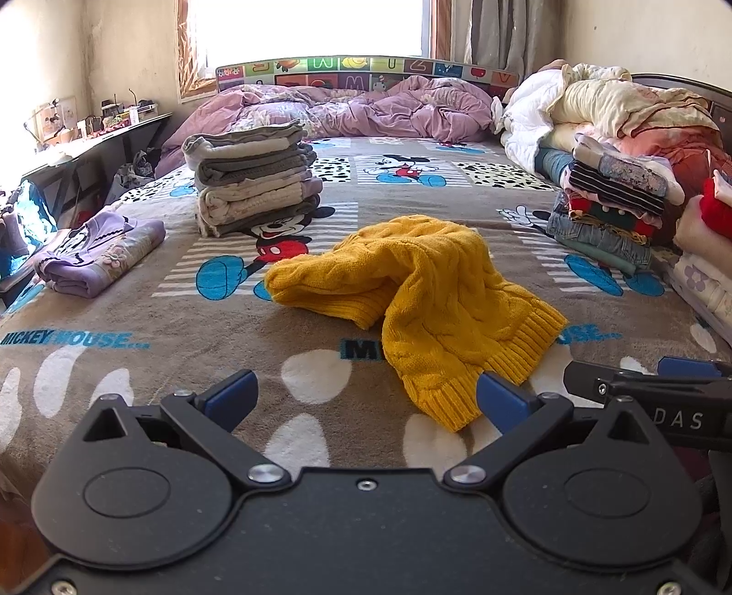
Give a pixel on the brown Mickey Mouse blanket, and its distance along the optical axis in meters. Write 'n/a' for anything that's not in the picture. <137, 330>, 0.365 meters
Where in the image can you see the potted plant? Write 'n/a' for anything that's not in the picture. n/a
how far away is the purple duvet seen at <366, 105> from the camera in this shot
Measure in meters. Write 'n/a' for anything that's not in the picture. 1.437
